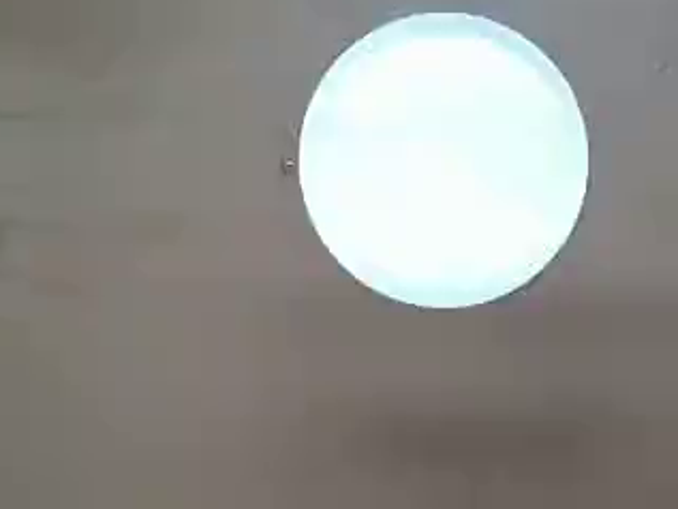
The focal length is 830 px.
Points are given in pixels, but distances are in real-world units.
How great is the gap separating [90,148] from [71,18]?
8.2 cm

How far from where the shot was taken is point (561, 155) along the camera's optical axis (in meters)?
0.523

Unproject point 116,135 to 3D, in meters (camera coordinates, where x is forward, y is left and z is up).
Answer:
(0.586, 0.146, 0.077)

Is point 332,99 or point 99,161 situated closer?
point 332,99

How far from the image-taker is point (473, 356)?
0.565 meters

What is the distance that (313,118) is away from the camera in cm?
54.6

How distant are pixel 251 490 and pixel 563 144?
0.330 meters

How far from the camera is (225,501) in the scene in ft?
2.002

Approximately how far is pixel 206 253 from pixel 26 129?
0.143 m

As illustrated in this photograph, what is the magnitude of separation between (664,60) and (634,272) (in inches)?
5.37

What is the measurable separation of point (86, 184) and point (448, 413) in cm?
29.2

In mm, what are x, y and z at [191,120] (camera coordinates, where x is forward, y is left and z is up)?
(576, 95, 86)

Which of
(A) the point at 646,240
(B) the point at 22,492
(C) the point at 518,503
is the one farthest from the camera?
(B) the point at 22,492

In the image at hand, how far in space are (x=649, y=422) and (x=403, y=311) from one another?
190 mm

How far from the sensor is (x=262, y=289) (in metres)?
0.584

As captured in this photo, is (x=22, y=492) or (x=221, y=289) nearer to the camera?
(x=221, y=289)

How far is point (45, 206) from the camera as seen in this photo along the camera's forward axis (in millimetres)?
601

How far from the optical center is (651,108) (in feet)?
1.722

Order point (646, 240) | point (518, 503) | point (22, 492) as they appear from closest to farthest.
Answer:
point (646, 240) < point (518, 503) < point (22, 492)

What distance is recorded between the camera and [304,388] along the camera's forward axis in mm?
588

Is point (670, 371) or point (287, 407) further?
point (287, 407)

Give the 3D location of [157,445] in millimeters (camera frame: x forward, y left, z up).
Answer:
(613, 132, -141)

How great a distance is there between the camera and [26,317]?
0.615 meters
